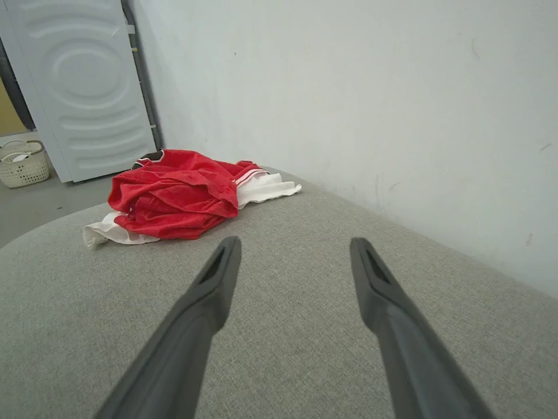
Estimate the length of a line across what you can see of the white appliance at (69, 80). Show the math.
True size ≈ 50.8 cm
Opposite edges: (23, 97), (133, 57)
Size in the image = √((133 − 23)² + (97 − 57)²) = 117 px
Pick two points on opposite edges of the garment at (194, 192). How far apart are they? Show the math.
True size ≈ 29.0 cm
Opposite edges: (108, 201), (296, 183)
Size in the image = √((296 − 108)² + (201 − 183)²) = 189 px
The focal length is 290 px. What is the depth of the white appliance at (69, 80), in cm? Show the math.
Depth = focal length × true size / size in the image = 290 × 50.8 / 117 = 125.9 cm
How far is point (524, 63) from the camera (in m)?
0.337
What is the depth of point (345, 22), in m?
0.515
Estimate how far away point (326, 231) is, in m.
0.385
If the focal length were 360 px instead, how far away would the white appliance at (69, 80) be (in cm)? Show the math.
Depth = focal length × true size / size in the image = 360 × 50.8 / 117 = 156.3 cm
